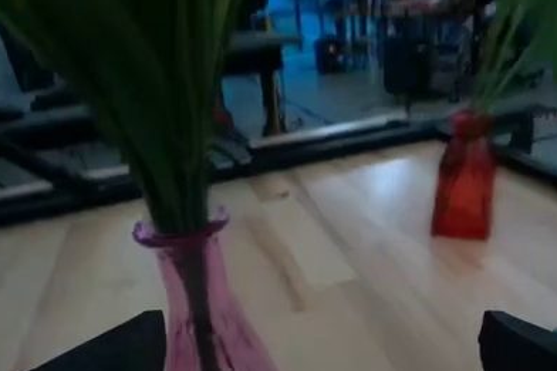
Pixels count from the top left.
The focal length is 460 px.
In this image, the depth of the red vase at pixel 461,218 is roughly 41.2 centimetres.
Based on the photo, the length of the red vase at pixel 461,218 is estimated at 10.8 centimetres.
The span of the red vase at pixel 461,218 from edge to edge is 4.5 centimetres.
